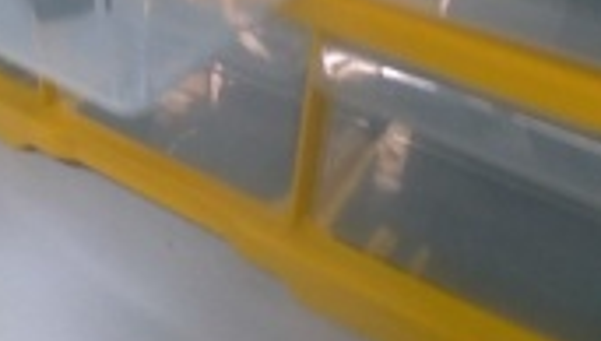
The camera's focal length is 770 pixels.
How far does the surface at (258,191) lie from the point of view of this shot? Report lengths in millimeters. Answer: 284 mm.
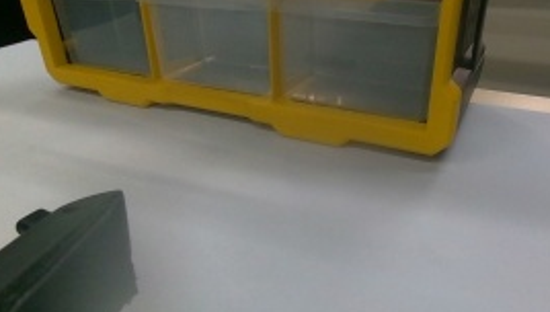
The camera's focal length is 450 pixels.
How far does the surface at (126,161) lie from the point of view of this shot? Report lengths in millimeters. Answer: 324 mm.
